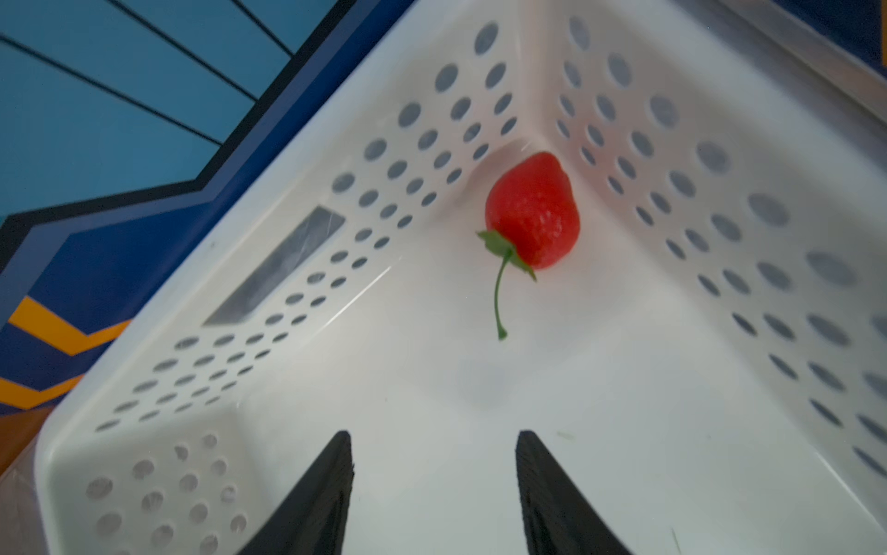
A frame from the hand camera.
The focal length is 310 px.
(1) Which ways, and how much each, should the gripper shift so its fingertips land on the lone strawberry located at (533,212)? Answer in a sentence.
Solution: For the jaws to reach the lone strawberry located at (533,212), they need to travel 37 mm right, 54 mm up and 53 mm forward.
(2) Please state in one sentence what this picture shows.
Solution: The picture shows a red strawberry with a green stem lying in a white perforated plastic basket, with two dark gripper fingers visible at the bottom edge.
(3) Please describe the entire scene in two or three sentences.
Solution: A white plastic basket with rows of holes in its sides fills most of the view, and a single red strawberry with a green stem rests near one of its corners. Two black, ridged gripper fingers extend into view from the bottom edge. Outside the basket, a surface patterned in blue, dark blue and orange is partly visible.
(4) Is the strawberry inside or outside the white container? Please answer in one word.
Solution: Inside
